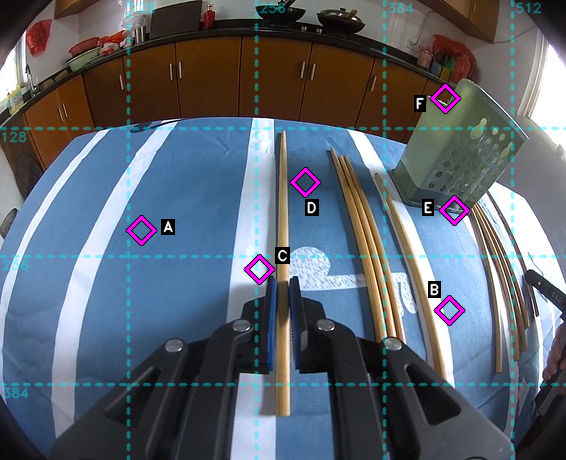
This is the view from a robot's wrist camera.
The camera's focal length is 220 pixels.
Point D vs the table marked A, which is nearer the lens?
Of point D and the table marked A, the one in front from the camera's view is the table marked A.
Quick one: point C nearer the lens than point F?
yes
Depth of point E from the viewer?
By my estimate, point E is 7.7 inches from the camera.
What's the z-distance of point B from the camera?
Looking through the camera, point B is about 4.9 inches away.
